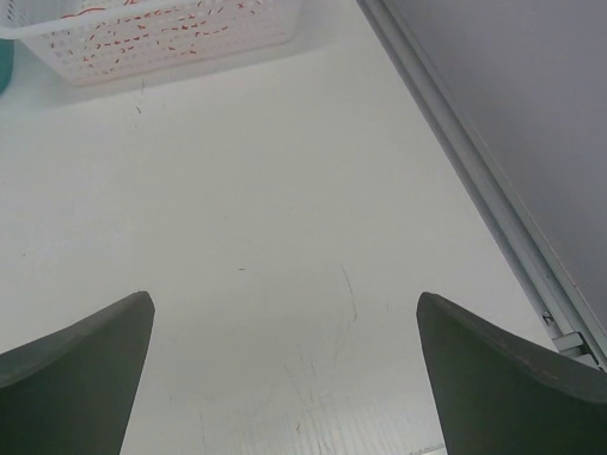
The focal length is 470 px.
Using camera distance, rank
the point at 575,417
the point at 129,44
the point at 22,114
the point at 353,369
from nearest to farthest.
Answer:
the point at 575,417 < the point at 353,369 < the point at 129,44 < the point at 22,114

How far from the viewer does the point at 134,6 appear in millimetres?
460

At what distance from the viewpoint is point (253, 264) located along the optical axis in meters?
0.427

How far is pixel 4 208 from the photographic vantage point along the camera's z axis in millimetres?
477

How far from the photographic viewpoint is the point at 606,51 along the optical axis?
13.83 inches

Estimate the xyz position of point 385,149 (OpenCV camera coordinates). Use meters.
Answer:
(0.084, -0.079, 0.488)

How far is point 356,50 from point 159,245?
327 millimetres

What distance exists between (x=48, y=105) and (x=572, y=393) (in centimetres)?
61.3

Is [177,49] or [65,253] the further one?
[177,49]

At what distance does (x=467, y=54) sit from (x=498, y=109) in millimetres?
77

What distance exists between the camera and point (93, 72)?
1.734ft

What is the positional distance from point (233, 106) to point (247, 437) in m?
0.347

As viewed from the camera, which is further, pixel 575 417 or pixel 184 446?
pixel 184 446

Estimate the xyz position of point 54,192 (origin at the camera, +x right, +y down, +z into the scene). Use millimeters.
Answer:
(-257, -36, 483)

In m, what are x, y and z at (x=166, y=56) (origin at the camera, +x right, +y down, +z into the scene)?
(-0.152, -0.191, 0.531)

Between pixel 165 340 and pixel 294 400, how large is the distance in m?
0.120

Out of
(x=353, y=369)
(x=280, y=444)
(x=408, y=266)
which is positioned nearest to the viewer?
(x=280, y=444)

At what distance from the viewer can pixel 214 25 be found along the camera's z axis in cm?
50.6

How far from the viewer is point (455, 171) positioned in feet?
1.565

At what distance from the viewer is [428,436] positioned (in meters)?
0.344

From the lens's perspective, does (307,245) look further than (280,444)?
Yes

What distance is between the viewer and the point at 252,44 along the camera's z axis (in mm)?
551

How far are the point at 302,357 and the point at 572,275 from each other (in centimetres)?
25.7
